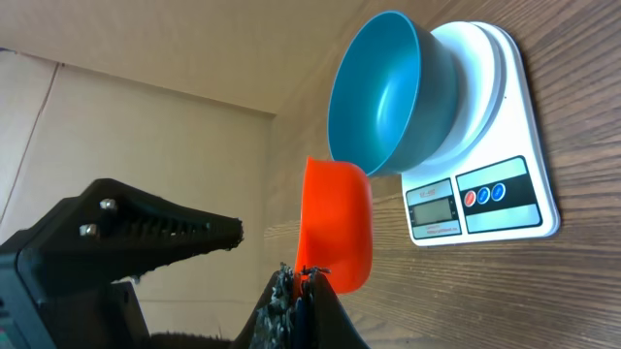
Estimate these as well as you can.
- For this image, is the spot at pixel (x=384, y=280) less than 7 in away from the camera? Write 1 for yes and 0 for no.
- 0
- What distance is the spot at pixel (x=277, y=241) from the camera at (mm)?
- roughly 861 mm
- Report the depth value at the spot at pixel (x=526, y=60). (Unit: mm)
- roughly 274 mm
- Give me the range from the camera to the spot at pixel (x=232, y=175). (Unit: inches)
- roughly 39.2 in
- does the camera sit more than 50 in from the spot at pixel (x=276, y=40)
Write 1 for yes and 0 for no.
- 0
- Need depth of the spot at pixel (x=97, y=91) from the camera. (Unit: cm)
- roughly 90.2 cm
